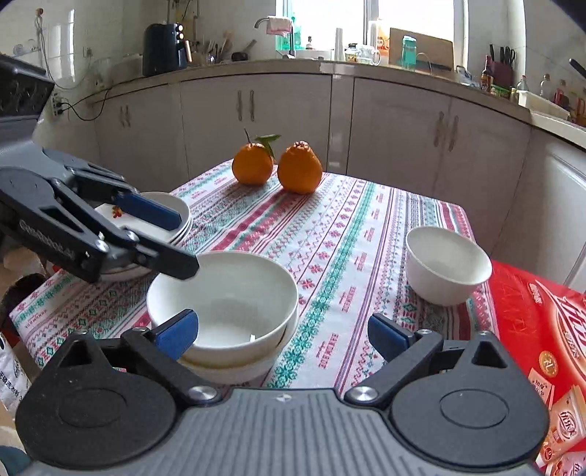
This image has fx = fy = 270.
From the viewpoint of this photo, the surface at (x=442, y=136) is 33 inches away.
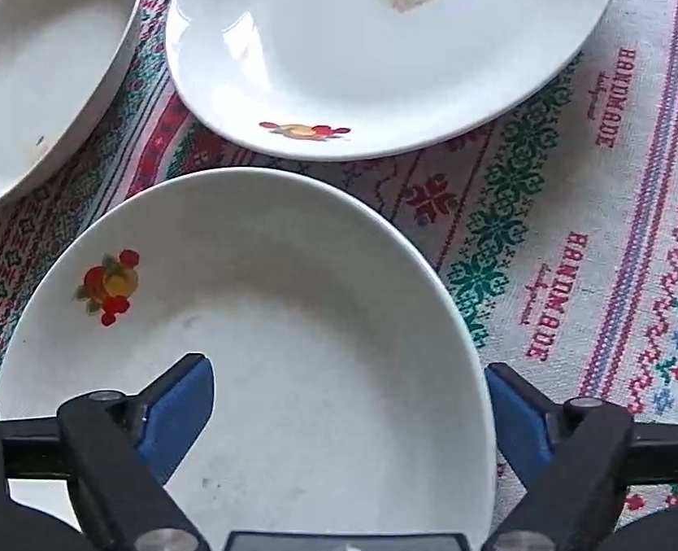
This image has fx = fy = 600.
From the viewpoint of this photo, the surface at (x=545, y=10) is 7 inches away.
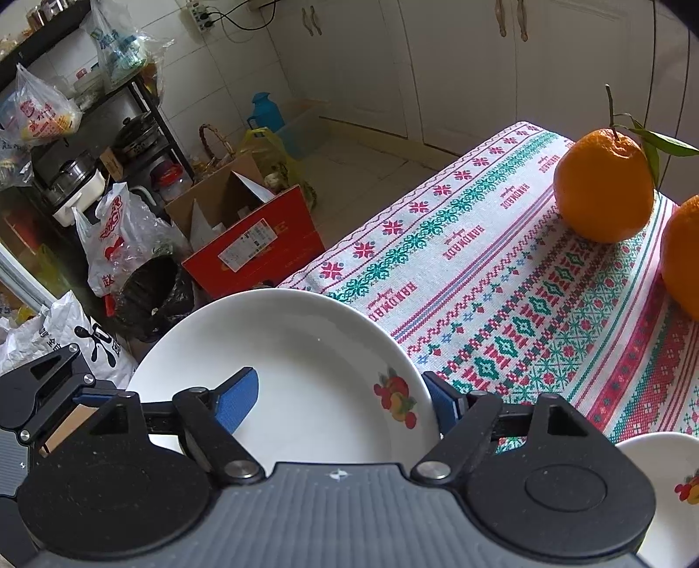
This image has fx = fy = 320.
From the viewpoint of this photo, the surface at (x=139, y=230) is 36 inches away.
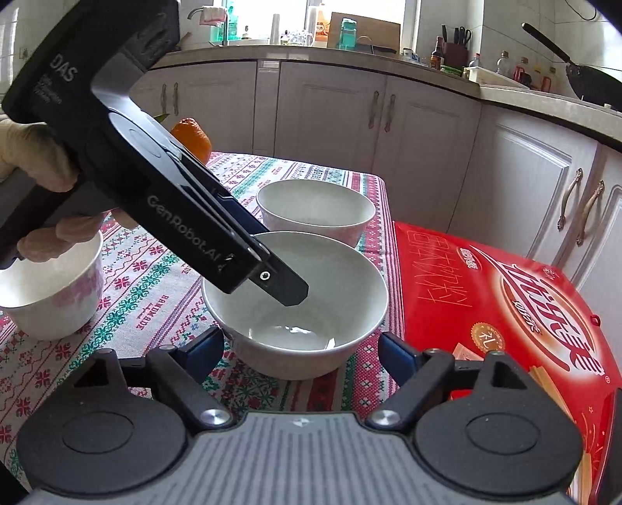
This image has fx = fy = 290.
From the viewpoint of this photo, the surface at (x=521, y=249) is 23 inches away.
